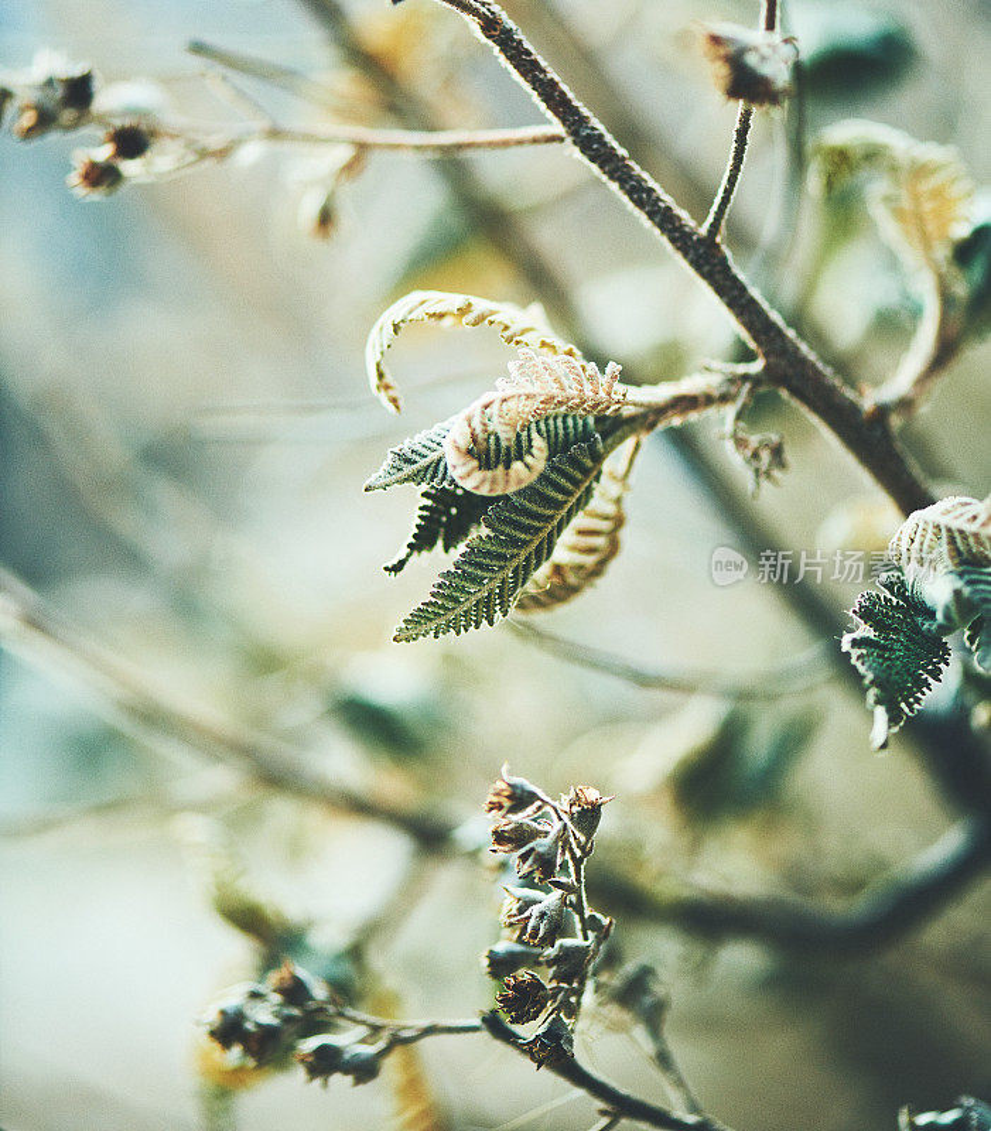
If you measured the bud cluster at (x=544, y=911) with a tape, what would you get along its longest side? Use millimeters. 28mm
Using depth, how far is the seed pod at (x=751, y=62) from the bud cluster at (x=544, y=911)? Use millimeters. 81mm
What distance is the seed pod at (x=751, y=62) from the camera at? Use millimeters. 110mm
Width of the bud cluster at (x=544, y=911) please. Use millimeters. 11mm
